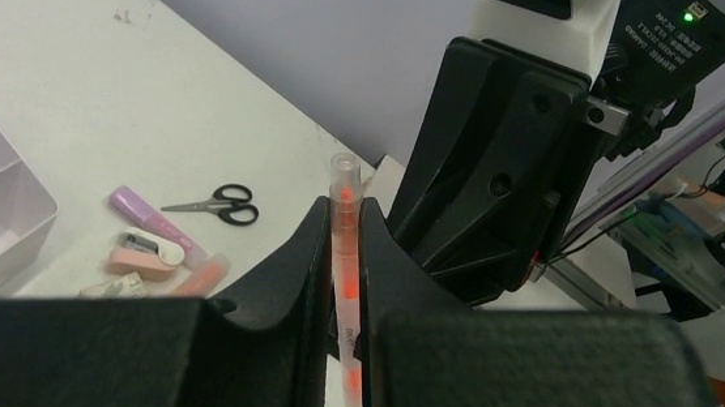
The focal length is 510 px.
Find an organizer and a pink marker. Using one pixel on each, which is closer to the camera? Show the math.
Organizer: pixel (0, 214), depth: about 43.1 cm
Pink marker: pixel (131, 205), depth: about 52.4 cm
Comparison: 43.1 < 52.4
Closer to the camera: organizer
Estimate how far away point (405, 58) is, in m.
0.783
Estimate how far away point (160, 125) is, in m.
0.639
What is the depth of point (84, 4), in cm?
70.2
